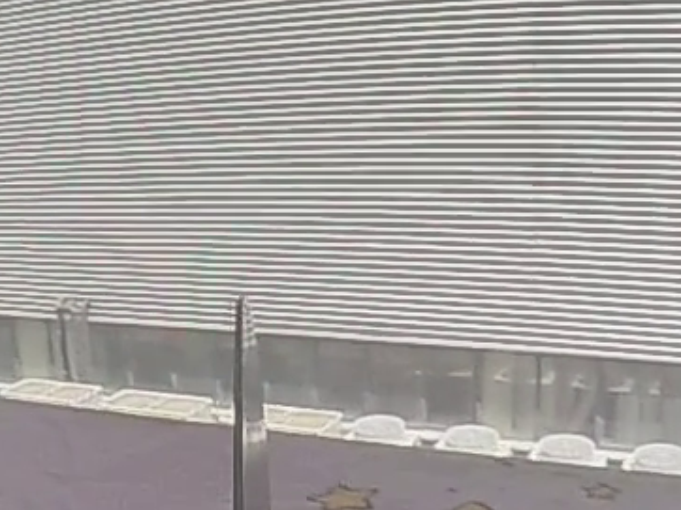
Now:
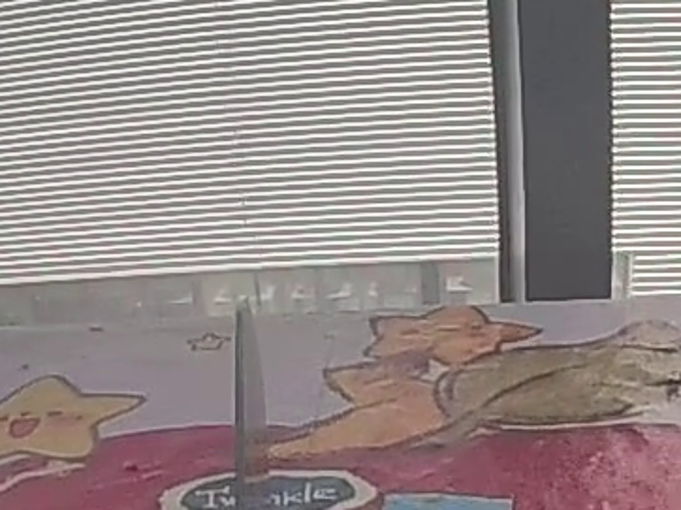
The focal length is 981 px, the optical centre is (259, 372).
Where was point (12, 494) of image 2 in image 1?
out of view
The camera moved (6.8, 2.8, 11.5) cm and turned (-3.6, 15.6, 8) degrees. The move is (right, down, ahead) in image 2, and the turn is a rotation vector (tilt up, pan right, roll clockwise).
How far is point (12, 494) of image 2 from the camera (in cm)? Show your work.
In image 1: out of view, so can't triangulate
Estimated depth ~ 32.2 cm
